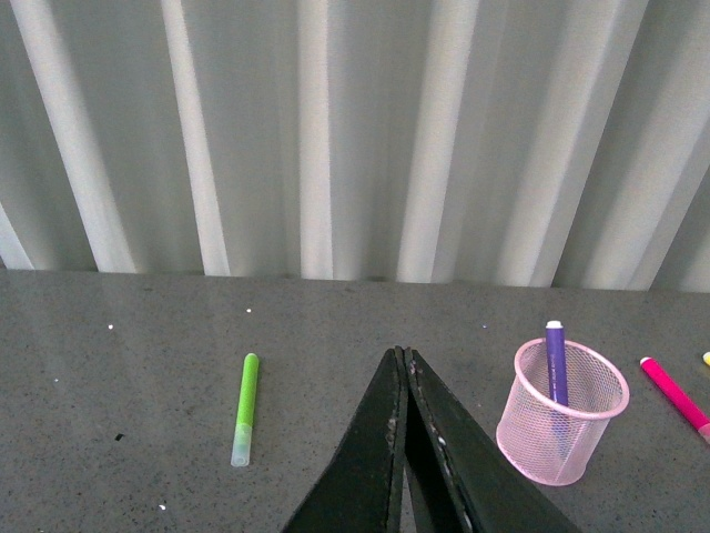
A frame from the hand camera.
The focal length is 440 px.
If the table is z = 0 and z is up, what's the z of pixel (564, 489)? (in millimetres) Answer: 0 mm
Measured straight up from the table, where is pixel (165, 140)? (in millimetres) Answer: 190 mm
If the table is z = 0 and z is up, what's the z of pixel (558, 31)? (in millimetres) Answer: 340 mm
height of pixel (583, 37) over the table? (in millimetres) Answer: 336 mm
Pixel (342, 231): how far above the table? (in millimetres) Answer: 85 mm
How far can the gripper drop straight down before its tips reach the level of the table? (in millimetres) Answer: 276 mm
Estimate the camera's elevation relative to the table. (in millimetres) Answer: 345 mm
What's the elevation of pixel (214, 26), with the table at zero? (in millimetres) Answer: 328 mm
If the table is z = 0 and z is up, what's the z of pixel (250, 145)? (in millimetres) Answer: 191 mm
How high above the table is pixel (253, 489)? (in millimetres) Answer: 0 mm
